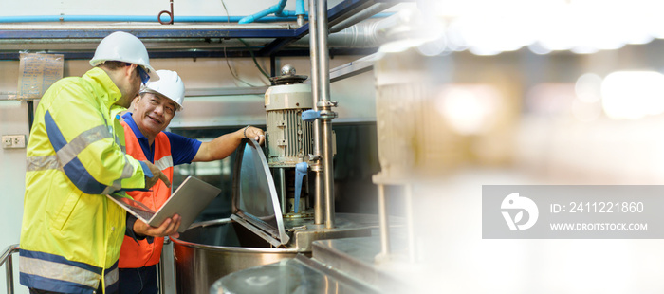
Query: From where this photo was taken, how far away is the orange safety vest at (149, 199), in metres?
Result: 2.480 metres
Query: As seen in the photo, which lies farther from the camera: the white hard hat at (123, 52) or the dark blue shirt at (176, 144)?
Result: the dark blue shirt
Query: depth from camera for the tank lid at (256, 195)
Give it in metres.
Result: 2.606 metres
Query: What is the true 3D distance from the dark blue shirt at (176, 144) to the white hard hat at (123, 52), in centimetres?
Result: 76.1 centimetres
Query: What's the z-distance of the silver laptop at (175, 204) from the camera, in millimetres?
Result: 2069 millimetres
